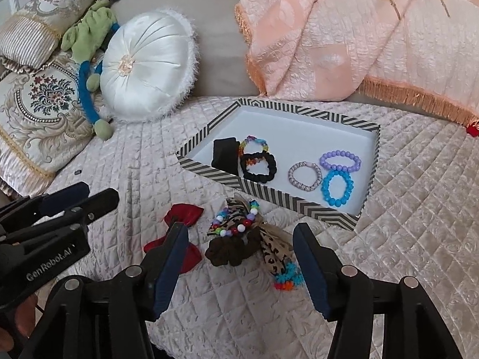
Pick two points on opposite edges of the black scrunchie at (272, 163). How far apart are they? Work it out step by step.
True size ~ 5.7 cm
Edge pixels: (242, 170), (276, 166)
Apparent size = sqrt((276 - 242)**2 + (170 - 166)**2) = 34 px
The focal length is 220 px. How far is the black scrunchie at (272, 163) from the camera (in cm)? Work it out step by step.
Depth = focal length * true size / apparent size = 220 * 5.7 / 34 = 36.9 cm
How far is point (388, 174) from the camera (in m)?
0.32
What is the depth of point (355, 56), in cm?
40.6
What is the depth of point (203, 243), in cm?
29.3
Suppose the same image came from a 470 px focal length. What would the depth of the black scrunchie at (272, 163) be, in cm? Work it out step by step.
Depth = focal length * true size / apparent size = 470 * 5.7 / 34 = 78.8 cm
